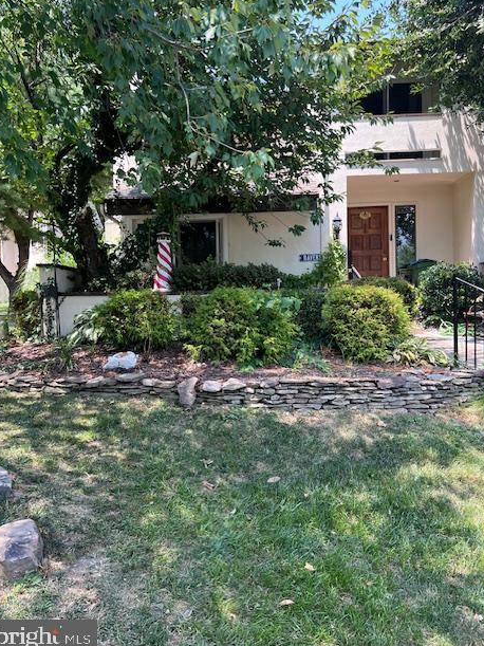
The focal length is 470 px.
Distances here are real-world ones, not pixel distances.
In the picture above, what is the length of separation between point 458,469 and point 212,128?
3412 millimetres

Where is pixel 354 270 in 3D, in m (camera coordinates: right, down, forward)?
(2.87, -1.35, 11.98)

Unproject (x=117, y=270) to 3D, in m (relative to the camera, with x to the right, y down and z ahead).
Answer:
(-2.66, -1.13, 10.07)

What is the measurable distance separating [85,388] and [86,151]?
2.82 metres

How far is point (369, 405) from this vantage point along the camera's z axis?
5.42 metres

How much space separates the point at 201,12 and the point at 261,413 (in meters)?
3.80

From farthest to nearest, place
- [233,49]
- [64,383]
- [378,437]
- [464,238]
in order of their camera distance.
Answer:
[464,238]
[64,383]
[378,437]
[233,49]

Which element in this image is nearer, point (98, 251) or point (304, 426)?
point (304, 426)

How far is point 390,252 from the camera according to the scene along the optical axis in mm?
12869

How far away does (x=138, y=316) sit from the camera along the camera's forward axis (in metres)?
6.45

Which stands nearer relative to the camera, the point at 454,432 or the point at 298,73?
the point at 298,73

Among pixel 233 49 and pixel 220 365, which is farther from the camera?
pixel 220 365

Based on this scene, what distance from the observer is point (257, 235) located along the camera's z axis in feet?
37.2

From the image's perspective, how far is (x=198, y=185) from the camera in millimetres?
7662

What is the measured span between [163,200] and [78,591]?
285 inches

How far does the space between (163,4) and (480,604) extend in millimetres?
4567

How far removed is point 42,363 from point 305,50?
5.15 meters

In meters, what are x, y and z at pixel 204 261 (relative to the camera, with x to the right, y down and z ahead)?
(-0.88, -1.44, 11.02)

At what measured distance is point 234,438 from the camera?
4.67m

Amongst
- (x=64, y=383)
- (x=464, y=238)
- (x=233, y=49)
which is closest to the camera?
(x=233, y=49)

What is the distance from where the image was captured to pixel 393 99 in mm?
12117

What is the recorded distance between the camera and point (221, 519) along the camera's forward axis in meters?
3.24

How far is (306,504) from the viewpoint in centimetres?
345
